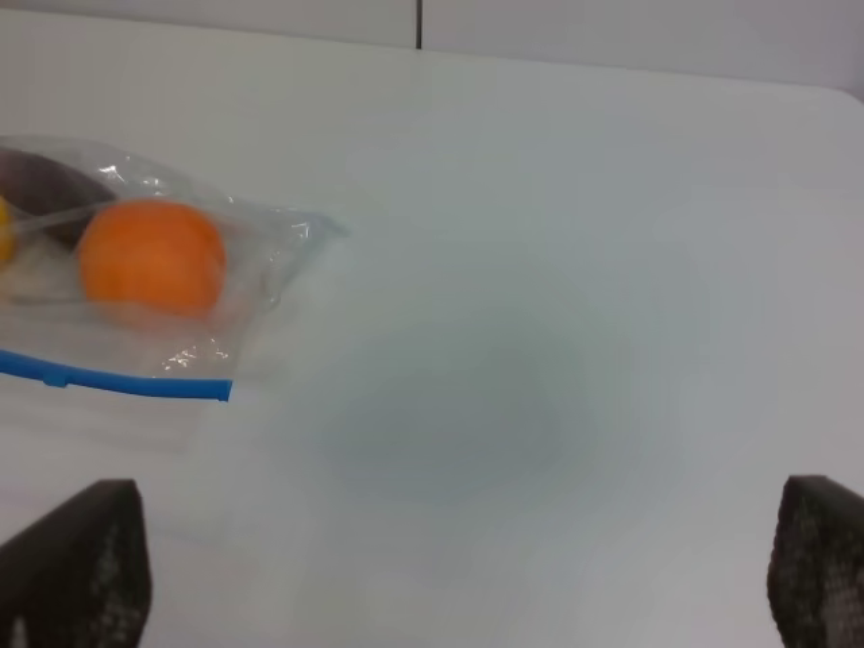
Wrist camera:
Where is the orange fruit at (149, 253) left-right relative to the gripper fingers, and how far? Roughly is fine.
left by 15cm

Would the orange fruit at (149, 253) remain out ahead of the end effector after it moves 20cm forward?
yes

